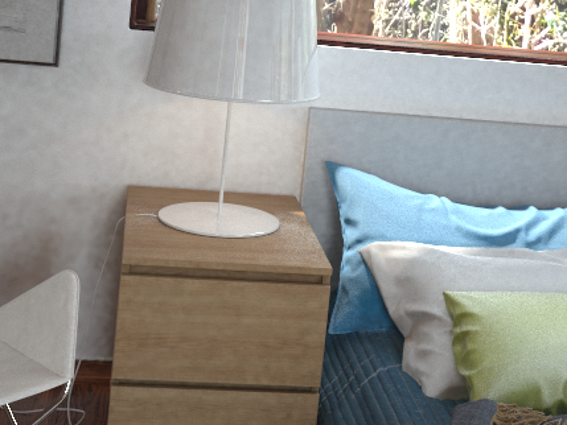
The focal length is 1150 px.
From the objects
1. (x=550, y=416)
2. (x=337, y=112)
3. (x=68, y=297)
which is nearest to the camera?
(x=550, y=416)

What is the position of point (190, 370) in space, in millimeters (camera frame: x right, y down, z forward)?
(-187, 313, 2434)

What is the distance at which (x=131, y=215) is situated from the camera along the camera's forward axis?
266 cm

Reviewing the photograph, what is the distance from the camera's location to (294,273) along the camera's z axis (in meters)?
2.43

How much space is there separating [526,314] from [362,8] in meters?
1.06

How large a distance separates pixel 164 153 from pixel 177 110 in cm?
12

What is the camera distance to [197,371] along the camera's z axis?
2435mm

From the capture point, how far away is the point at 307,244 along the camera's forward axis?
2.57m

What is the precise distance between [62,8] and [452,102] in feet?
3.38

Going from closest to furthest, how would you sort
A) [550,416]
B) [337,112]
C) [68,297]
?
1. [550,416]
2. [68,297]
3. [337,112]

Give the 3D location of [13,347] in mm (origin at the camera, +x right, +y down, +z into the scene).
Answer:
(-531, 260, 2366)

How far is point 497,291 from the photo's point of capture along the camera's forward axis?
250 centimetres

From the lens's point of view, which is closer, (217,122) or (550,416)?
(550,416)

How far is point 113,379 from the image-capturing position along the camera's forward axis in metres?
2.44

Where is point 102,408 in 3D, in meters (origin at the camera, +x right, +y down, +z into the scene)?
(-0.44, 0.46, 2.92)

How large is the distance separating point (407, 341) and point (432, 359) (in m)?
0.13

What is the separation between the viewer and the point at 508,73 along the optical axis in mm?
3007

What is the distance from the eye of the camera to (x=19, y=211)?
295 centimetres

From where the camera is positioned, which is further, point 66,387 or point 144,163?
point 144,163

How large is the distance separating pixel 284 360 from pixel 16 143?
3.07 feet

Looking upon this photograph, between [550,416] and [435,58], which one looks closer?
[550,416]

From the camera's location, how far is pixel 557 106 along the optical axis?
10.00 feet

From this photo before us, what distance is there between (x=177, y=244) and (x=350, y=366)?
48cm
